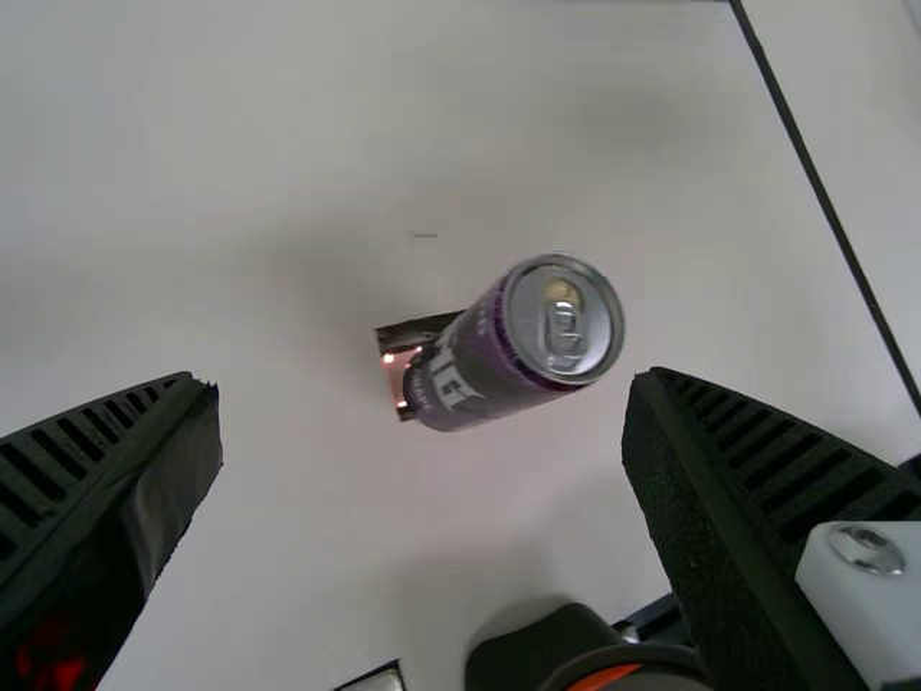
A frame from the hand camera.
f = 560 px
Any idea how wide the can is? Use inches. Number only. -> 2.1
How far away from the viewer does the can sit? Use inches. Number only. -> 8.6
